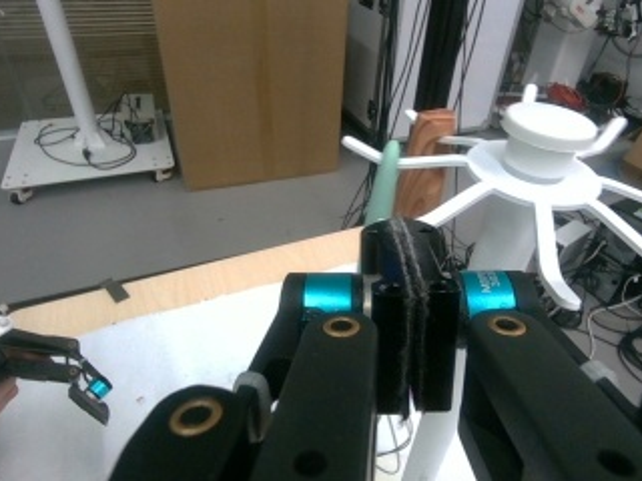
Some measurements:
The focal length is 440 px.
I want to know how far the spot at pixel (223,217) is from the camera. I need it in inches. about 72.9 in
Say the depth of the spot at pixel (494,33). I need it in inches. about 85.6 in
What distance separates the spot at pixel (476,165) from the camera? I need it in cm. about 12.8 cm
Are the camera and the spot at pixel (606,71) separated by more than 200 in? no
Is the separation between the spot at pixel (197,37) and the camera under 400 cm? yes
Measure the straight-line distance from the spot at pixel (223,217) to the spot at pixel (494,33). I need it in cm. about 165.3 cm
